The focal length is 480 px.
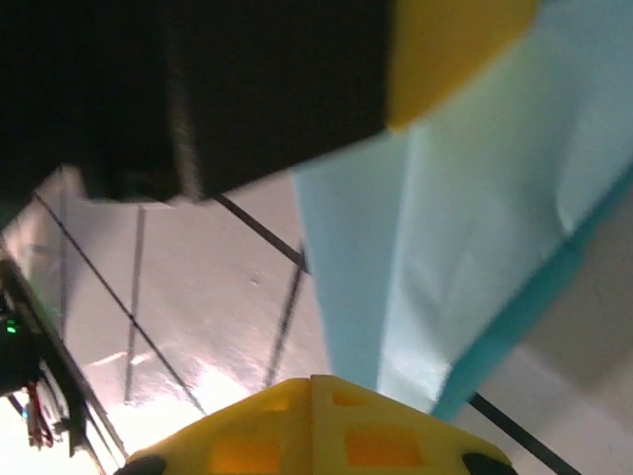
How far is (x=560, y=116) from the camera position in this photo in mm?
89

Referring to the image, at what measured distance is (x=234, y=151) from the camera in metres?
0.073

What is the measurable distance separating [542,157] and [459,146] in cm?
1.7

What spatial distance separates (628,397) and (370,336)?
0.197ft

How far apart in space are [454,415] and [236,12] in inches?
4.01

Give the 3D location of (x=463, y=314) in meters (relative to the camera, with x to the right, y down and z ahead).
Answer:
(0.033, 0.018, 0.111)

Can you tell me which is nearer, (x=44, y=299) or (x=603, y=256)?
(x=603, y=256)

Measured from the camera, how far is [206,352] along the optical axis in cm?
20.0

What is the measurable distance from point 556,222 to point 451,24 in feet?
0.150

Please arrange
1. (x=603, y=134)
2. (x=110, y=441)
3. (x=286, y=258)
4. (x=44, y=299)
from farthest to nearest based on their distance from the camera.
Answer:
(x=44, y=299) > (x=110, y=441) > (x=286, y=258) > (x=603, y=134)

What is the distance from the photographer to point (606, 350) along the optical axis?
91 millimetres

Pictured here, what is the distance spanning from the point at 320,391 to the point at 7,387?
1.268ft

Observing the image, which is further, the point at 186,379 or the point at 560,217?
the point at 186,379

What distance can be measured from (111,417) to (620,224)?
309 mm

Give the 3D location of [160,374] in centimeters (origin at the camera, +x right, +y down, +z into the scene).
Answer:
(-7.8, 6.8, 23.7)

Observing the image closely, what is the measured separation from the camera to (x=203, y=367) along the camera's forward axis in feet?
0.665

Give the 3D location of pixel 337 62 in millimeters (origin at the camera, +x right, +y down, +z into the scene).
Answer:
(3, -24, 66)

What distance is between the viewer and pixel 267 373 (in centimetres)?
17.1

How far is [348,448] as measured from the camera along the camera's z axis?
0.071 m

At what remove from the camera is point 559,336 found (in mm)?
97

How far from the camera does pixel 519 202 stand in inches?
3.83

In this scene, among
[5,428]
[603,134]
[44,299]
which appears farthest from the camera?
[5,428]

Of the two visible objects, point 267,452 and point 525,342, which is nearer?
point 267,452
